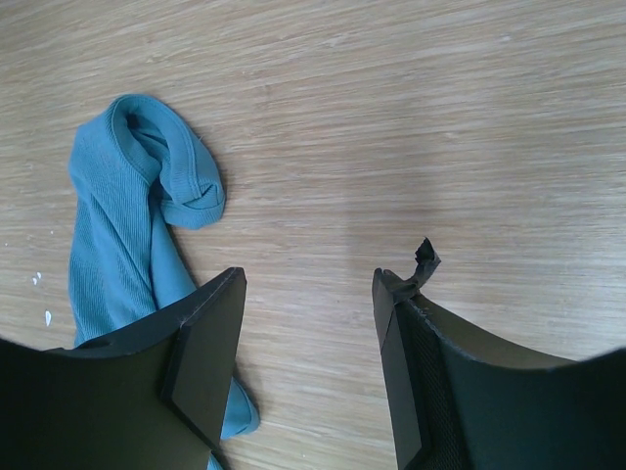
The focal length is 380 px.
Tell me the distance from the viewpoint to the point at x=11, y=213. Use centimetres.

Roughly 40.4 centimetres.

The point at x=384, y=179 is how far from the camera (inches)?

Roughly 9.5 inches.

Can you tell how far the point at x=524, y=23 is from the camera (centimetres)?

Roughly 20.4 centimetres.

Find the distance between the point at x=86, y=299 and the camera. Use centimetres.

Roughly 33.0 centimetres.

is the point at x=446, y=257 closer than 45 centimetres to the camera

Yes.

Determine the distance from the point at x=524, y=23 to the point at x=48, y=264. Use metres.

Roughly 0.448 metres.

